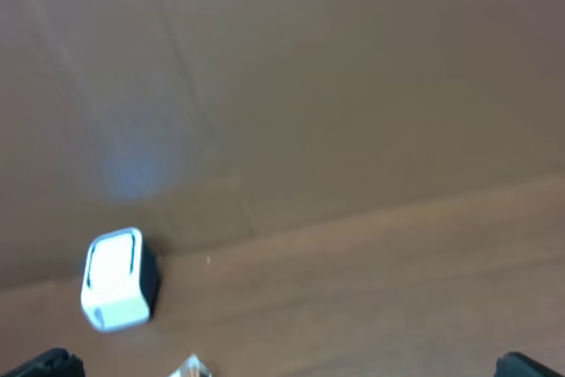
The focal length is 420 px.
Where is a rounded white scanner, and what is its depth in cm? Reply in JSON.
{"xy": [120, 284], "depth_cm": 58.5}
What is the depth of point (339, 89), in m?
0.549
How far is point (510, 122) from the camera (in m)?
0.574
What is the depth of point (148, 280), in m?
0.630
